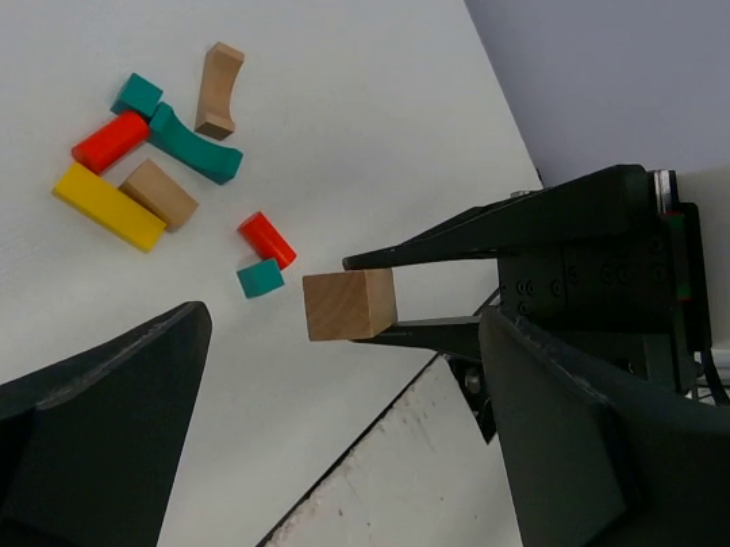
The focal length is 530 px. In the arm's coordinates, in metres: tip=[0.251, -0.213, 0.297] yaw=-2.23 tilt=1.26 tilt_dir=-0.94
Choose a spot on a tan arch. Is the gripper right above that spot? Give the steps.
Tan arch: pixel (218, 91)
Spot straight below the gripper: (79, 362)
Error right in the image ≈ 0.071 m
Error up in the image ≈ 0.227 m
Image right, in the arm's axes = (cos(yaw), sin(yaw)) = (cos(-2.23), sin(-2.23)) = (-0.612, -0.790)
Image up, in the arm's axes = (-sin(yaw), cos(yaw)) = (0.790, -0.612)
Move = error right × image right + error up × image up = 0.071 × (-0.612, -0.790) + 0.227 × (0.790, -0.612) = (0.136, -0.195) m
New position = tip + move = (0.251, -0.213) + (0.136, -0.195) = (0.387, -0.408) m
Length of the move = √(0.136² + (-0.195)²) = 0.238 m
Lined up (within 0.02 m)? 0.238 ≥ 0.02, so no
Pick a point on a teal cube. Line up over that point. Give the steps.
Teal cube: pixel (260, 277)
Spot straight below the gripper: (79, 362)
Error right in the image ≈ 0.118 m
Error up in the image ≈ 0.073 m
Image right, in the arm's axes = (cos(yaw), sin(yaw)) = (cos(-2.23), sin(-2.23)) = (-0.612, -0.790)
Image up, in the arm's axes = (-sin(yaw), cos(yaw)) = (0.790, -0.612)
Move = error right × image right + error up × image up = 0.118 × (-0.612, -0.790) + 0.073 × (0.790, -0.612) = (-0.015, -0.138) m
New position = tip + move = (0.251, -0.213) + (-0.015, -0.138) = (0.236, -0.351) m
Length of the move = √((-0.015)² + (-0.138)²) = 0.139 m
Lined up before moving (within 0.02 m)? 0.139 ≥ 0.02, so no
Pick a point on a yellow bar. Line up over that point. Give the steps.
Yellow bar: pixel (108, 205)
Spot straight below the gripper: (79, 362)
Error right in the image ≈ 0.000 m
Error up in the image ≈ 0.106 m
Image right, in the arm's axes = (cos(yaw), sin(yaw)) = (cos(-2.23), sin(-2.23)) = (-0.612, -0.790)
Image up, in the arm's axes = (-sin(yaw), cos(yaw)) = (0.790, -0.612)
Move = error right × image right + error up × image up = 0.000 × (-0.612, -0.790) + 0.106 × (0.790, -0.612) = (0.084, -0.065) m
New position = tip + move = (0.251, -0.213) + (0.084, -0.065) = (0.335, -0.278) m
Length of the move = √(0.084² + (-0.065)²) = 0.106 m
Lined up before moving (within 0.02 m)? 0.106 ≥ 0.02, so no
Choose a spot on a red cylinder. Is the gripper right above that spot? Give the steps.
Red cylinder: pixel (266, 239)
Spot straight below the gripper: (79, 362)
Error right in the image ≈ 0.122 m
Error up in the image ≈ 0.105 m
Image right, in the arm's axes = (cos(yaw), sin(yaw)) = (cos(-2.23), sin(-2.23)) = (-0.612, -0.790)
Image up, in the arm's axes = (-sin(yaw), cos(yaw)) = (0.790, -0.612)
Move = error right × image right + error up × image up = 0.122 × (-0.612, -0.790) + 0.105 × (0.790, -0.612) = (0.008, -0.161) m
New position = tip + move = (0.251, -0.213) + (0.008, -0.161) = (0.259, -0.374) m
Length of the move = √(0.008² + (-0.161)²) = 0.161 m
Lined up (within 0.02 m)? 0.161 ≥ 0.02, so no
